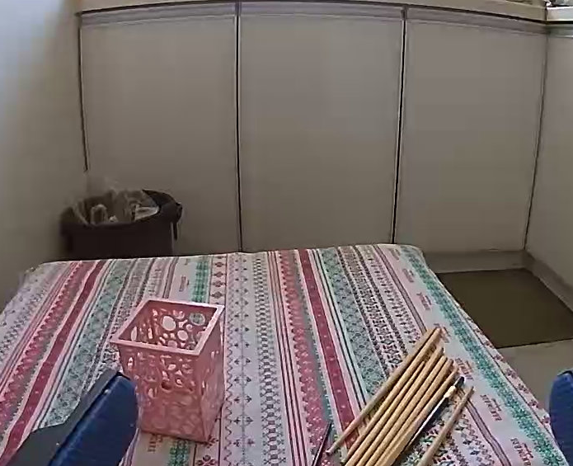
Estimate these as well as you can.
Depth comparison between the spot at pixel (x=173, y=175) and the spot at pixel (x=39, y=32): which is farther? the spot at pixel (x=173, y=175)
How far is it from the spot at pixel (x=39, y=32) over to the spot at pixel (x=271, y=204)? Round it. 71 cm
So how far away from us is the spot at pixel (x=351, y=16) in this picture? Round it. 114 cm
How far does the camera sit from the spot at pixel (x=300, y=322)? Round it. 60 cm
